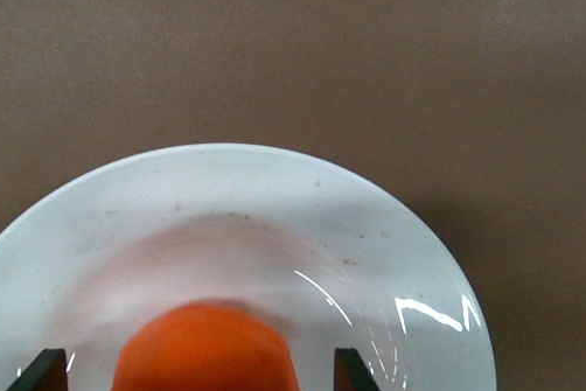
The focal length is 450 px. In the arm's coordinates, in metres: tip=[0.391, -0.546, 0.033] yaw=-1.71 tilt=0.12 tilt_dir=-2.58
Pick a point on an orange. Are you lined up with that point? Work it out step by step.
Orange: at (204, 383)
Going straight down, the gripper lands at: (201, 358)
Gap right in the picture ~ 0.001 m
Gap up in the picture ~ -0.005 m
Picture right, in the arm's axes = (cos(yaw), sin(yaw)) = (cos(-1.71), sin(-1.71)) = (-0.139, -0.990)
Picture up, in the arm's axes = (-sin(yaw), cos(yaw)) = (0.990, -0.139)
Move = gap right * picture right + gap up * picture up = 0.001 * (-0.139, -0.990) + (-0.005) * (0.990, -0.139) = (-0.005, 0.000) m
Target = tip + move = (0.391, -0.546) + (-0.005, 0.000) = (0.386, -0.546) m
Length of the move = sqrt((-0.005)**2 + 0.000**2) = 0.005 m
Lined up (within 0.02 m)? 0.005 < 0.02, so yes
